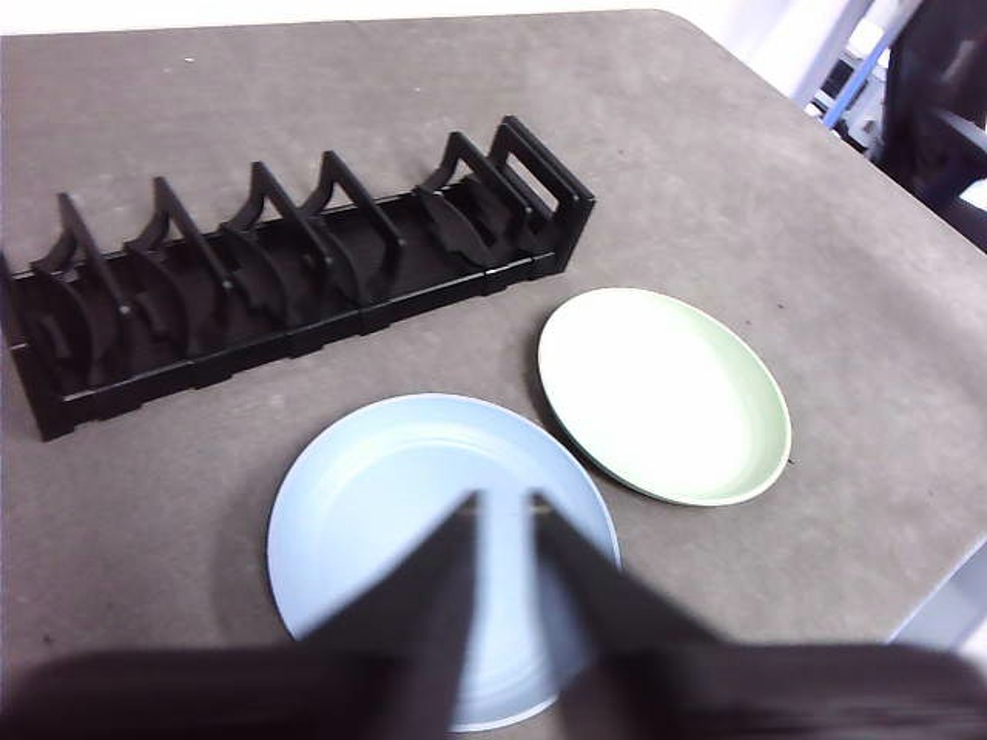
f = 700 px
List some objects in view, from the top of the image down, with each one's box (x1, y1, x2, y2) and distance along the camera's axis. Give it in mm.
1. black dish rack: [0, 116, 594, 439]; 405 mm
2. light green plate: [538, 288, 791, 506]; 544 mm
3. light blue plate: [268, 395, 618, 731]; 424 mm

